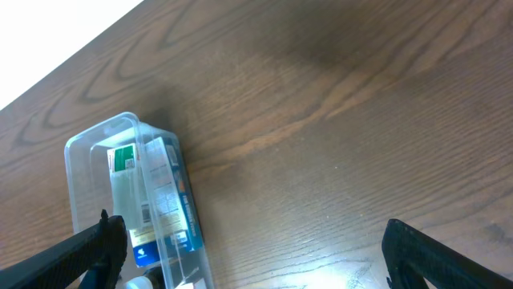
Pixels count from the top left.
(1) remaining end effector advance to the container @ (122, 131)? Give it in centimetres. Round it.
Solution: 28 centimetres
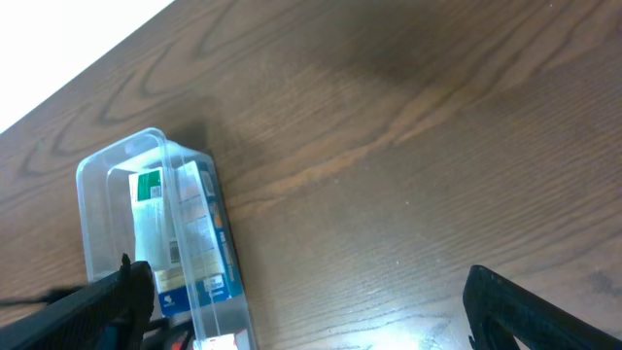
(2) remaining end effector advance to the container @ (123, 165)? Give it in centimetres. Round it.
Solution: 28 centimetres
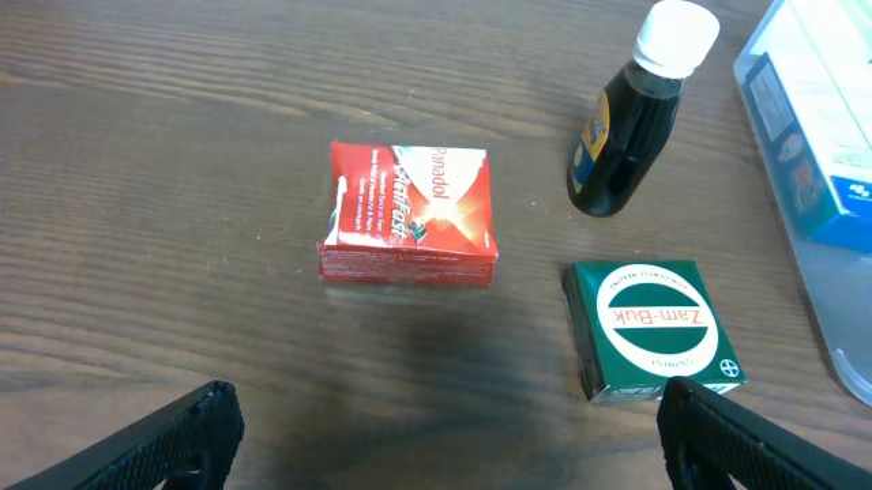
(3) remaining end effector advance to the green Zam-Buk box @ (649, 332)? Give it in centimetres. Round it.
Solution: 9 centimetres
